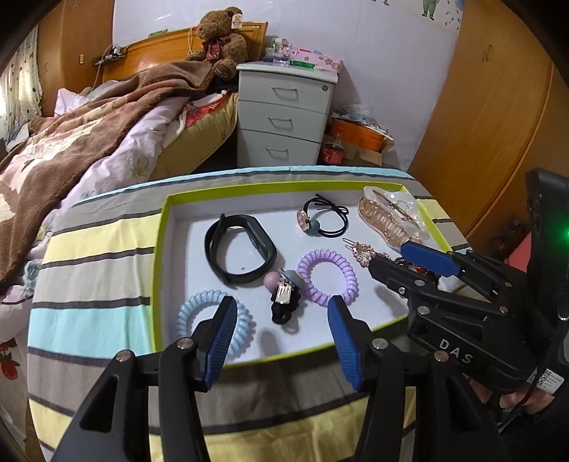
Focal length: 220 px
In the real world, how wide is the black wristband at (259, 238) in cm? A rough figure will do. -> 5cm.
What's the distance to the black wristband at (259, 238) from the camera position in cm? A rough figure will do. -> 18cm.
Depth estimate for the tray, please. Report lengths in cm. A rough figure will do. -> 17cm.
